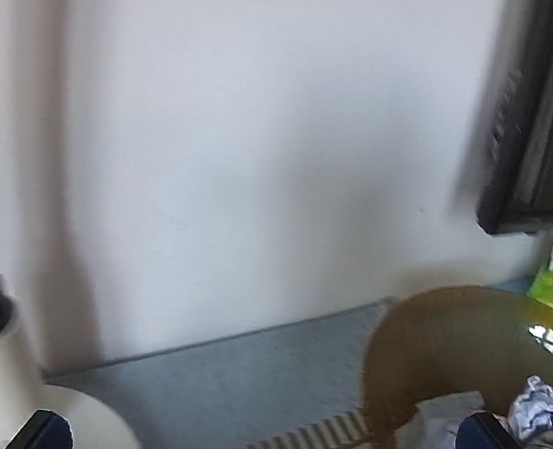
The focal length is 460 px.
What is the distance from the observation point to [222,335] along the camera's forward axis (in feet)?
1.265

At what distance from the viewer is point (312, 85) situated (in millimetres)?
303

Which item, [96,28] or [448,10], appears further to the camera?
[448,10]

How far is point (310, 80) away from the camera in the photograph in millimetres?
301

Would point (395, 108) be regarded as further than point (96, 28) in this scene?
Yes

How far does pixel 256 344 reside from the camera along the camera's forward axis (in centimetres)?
38.8

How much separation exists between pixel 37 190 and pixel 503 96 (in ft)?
1.293

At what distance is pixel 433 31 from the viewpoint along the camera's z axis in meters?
0.319

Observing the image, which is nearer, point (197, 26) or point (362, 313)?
point (197, 26)

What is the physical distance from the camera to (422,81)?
0.340m

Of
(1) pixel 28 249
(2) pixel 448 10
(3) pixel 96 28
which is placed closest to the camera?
(3) pixel 96 28

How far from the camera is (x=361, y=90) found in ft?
1.057

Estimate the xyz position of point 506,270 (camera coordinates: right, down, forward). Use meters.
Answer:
(0.301, 0.053, 0.547)

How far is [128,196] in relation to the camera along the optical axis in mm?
286

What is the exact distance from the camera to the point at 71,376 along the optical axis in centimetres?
32.5

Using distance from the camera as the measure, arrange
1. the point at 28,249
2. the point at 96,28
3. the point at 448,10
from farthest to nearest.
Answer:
the point at 448,10 > the point at 28,249 > the point at 96,28

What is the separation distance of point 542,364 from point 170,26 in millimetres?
430

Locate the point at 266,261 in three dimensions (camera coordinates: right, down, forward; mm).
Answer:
(-8, 29, 365)

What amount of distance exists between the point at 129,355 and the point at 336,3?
30.8 cm

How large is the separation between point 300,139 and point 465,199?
20.8 centimetres

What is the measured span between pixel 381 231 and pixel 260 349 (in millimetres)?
149

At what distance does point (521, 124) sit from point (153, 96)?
237 millimetres

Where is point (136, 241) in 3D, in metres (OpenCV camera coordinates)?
(-0.096, 0.010, 0.306)
